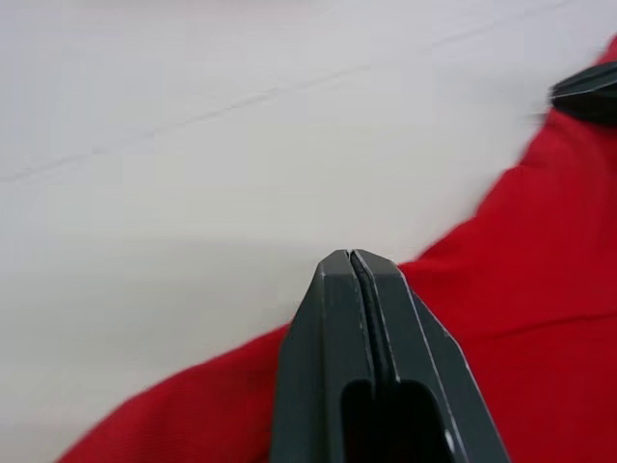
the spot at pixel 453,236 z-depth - 12.9 centimeters.
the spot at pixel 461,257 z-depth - 12.1 centimeters.
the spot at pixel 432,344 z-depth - 6.1 centimeters.
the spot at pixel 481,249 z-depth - 12.4 centimeters.
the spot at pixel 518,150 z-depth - 18.6 centimeters.
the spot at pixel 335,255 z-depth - 8.8 centimeters.
